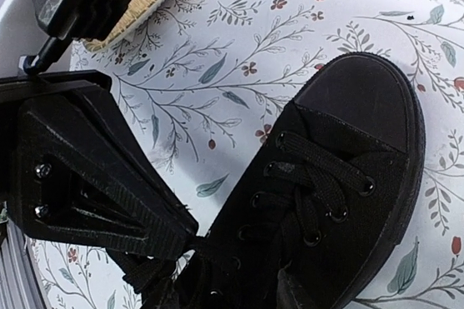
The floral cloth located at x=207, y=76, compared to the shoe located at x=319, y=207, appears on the left side in the image.
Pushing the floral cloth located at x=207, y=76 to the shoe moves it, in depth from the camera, closer
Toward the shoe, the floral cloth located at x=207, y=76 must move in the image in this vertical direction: down.
